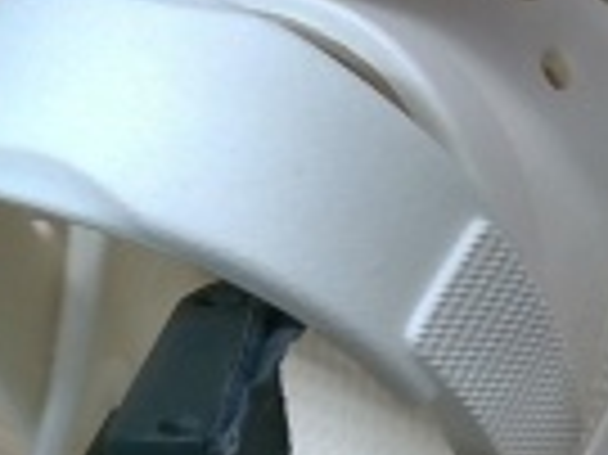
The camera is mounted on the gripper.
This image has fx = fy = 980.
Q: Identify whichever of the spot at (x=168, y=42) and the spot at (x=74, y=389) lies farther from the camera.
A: The spot at (x=74, y=389)
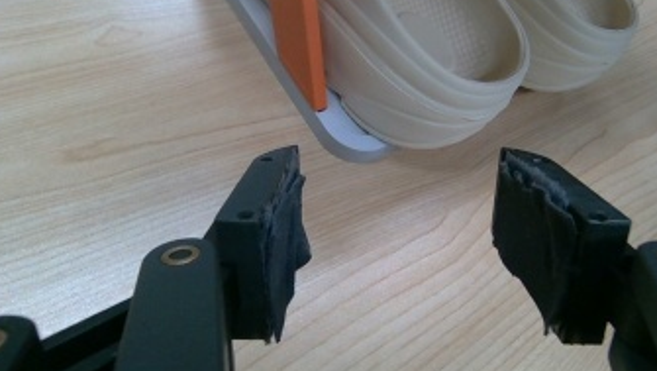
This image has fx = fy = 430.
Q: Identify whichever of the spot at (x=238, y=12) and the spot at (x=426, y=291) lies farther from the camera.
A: The spot at (x=238, y=12)
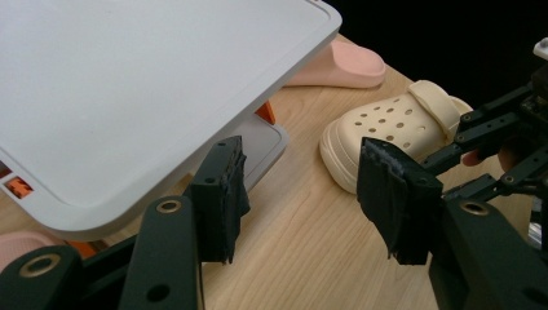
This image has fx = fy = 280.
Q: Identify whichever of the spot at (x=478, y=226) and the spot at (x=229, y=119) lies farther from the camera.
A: The spot at (x=229, y=119)
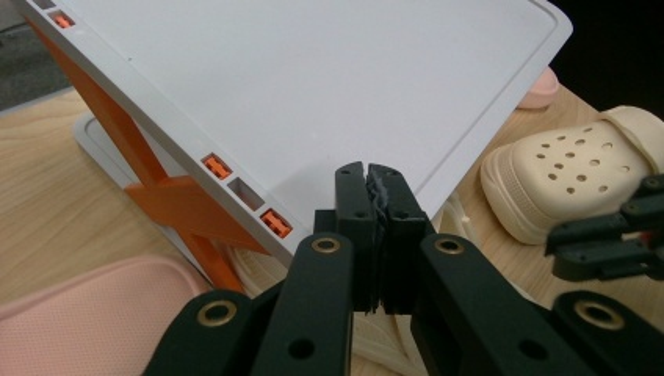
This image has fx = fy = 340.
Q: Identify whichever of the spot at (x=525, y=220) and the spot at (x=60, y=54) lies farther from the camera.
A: The spot at (x=525, y=220)
